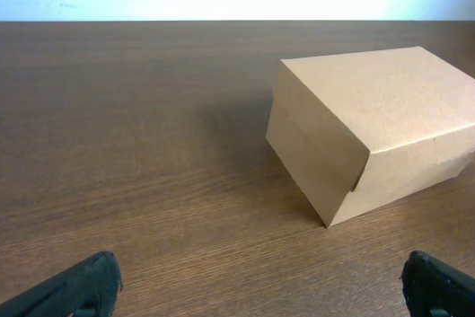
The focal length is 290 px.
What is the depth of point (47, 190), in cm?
25.6
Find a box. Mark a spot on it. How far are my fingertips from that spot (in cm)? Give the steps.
Where the fingertips would meet: pixel (262, 265), depth ~ 9.5 cm
Box: pixel (384, 118), depth ~ 22.7 cm
Forward = object depth - fingertip depth = 22.7 - 9.5 = 13.2 cm
Right of the fingertips ~ 9.5 cm
Down from the fingertips ~ -6.8 cm
Straight-line distance = sqrt(forward**2 + right**2 + down**2) = sqrt(13.2**2 + 9.5**2 + (-6.8)**2) = 17.6 cm
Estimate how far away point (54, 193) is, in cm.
25.5
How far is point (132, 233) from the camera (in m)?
0.239
